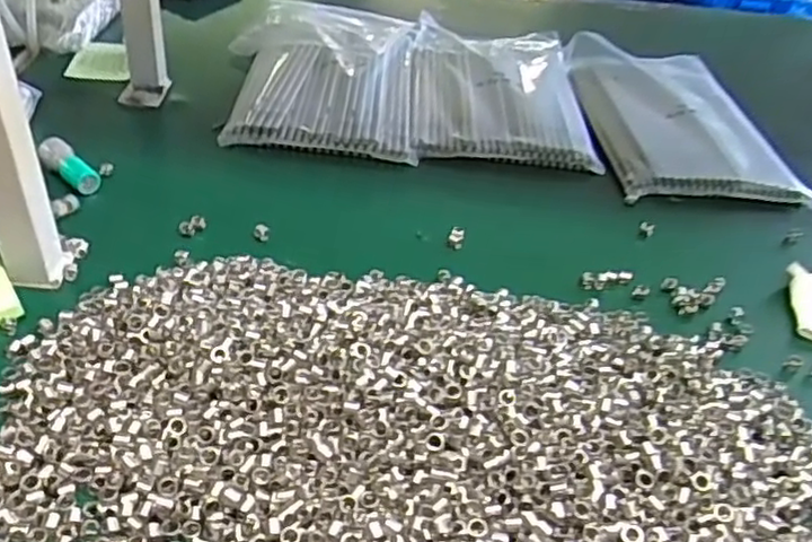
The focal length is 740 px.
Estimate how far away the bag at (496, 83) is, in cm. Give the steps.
Edge pixels: (411, 122), (586, 122)
Actual span: about 19.3 cm
Span in pixels = 586 - 411 = 175 px
Distance = focal length * actual span / span in pixels = 740 * 19.3 / 175 = 81.6 cm
